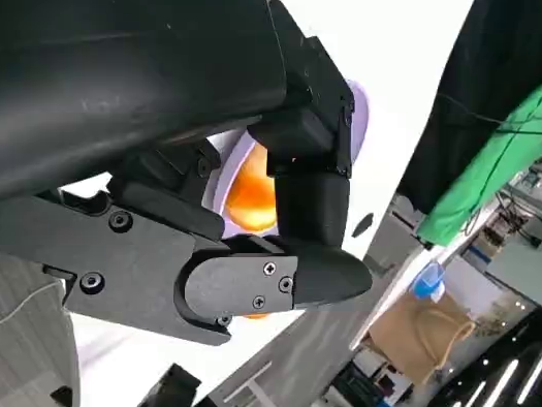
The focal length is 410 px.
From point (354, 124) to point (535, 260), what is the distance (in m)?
1.12

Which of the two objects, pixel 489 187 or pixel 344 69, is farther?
pixel 489 187

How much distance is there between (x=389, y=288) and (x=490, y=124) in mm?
559

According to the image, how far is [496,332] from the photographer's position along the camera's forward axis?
5.63 m

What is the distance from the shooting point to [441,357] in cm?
124.0

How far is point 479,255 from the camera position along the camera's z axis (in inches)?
231.62

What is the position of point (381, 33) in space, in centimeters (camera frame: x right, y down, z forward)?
(10.5, -16.2, 38.4)

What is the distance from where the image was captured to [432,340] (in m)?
1.27

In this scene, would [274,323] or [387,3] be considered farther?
[274,323]

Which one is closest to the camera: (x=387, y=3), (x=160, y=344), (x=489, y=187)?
(x=387, y=3)

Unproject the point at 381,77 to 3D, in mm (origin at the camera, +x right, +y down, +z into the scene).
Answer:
(120, -137, 439)

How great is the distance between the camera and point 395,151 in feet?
2.03

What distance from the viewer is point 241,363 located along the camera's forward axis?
724 millimetres

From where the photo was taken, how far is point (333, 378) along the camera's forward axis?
5.62 metres

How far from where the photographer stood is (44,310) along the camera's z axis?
127.3 cm

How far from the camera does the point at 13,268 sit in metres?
1.10

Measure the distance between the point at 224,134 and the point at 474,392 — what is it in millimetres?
5995

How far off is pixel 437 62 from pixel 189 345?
48.3 centimetres

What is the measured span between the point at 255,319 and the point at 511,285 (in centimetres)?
91.7

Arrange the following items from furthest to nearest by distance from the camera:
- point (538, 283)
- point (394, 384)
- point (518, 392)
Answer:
1. point (394, 384)
2. point (518, 392)
3. point (538, 283)

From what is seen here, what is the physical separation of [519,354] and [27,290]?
5583 millimetres

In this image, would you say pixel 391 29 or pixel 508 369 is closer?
pixel 391 29

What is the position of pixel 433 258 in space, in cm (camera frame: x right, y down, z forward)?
(54.7, 18.8, 134.2)
